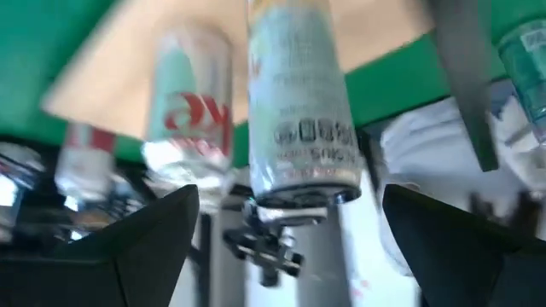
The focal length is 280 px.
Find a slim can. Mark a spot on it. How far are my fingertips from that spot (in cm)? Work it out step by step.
Where the fingertips would meet: pixel (299, 201), depth ~ 10.9 cm
Slim can: pixel (188, 145), depth ~ 18.4 cm
Ahead = object depth - fingertip depth = 18.4 - 10.9 = 7.5 cm
Right of the fingertips ~ -6.6 cm
Down from the fingertips ~ -2.4 cm
Straight-line distance = sqrt(ahead**2 + right**2 + down**2) = sqrt(7.5**2 + (-6.6)**2 + (-2.4)**2) = 10.3 cm
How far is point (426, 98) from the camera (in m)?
0.451
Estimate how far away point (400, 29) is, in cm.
24.6
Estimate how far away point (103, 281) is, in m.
0.056
